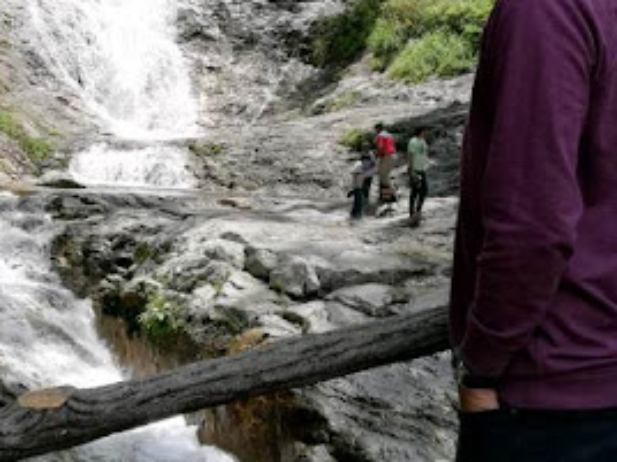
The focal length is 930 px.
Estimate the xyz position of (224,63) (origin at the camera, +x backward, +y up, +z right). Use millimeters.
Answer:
(-23145, 4240, -2118)

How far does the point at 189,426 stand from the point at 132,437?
58 centimetres

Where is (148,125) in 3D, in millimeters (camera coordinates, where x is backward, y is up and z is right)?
(-21058, 2443, -3688)

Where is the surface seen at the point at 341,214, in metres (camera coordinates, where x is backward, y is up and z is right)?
(-13.65, 0.25, 0.45)

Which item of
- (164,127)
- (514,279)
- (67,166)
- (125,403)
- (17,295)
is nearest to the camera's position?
(514,279)

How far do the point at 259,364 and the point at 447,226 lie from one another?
32.2 feet

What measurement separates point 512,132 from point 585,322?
394 mm

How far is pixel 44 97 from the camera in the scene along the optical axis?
19.6 metres

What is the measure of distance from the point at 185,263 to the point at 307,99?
41.4 feet

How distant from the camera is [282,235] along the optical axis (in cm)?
1068

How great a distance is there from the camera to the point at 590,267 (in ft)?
5.79

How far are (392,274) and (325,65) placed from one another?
14.2 m

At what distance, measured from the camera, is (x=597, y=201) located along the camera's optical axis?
1771 millimetres

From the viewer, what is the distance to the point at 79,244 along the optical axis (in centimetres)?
1099

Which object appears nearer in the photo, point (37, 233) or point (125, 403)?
point (125, 403)

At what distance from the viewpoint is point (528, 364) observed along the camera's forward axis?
70.1 inches

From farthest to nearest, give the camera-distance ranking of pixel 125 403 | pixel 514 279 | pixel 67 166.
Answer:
1. pixel 67 166
2. pixel 125 403
3. pixel 514 279

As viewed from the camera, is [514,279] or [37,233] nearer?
[514,279]

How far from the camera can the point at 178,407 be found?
2383 mm

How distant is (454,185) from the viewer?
15.3m

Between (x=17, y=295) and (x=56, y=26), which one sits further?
(x=56, y=26)

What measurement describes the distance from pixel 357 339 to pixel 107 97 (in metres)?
19.8

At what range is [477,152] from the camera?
1.81 m
